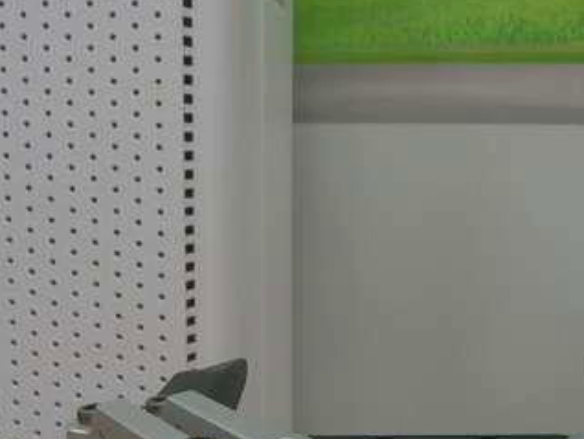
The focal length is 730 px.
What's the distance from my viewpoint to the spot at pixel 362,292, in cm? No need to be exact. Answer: It's 108 centimeters away.
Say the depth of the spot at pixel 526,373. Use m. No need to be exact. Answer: About 1.04 meters from the camera.
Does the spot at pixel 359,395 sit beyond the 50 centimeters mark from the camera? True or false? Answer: True.
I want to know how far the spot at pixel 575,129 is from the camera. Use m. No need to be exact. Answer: Depth: 0.98 meters.
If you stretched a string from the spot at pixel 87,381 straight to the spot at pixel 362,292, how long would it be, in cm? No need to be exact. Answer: Just about 57 centimeters.
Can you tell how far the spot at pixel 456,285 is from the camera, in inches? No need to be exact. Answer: Looks like 41 inches.
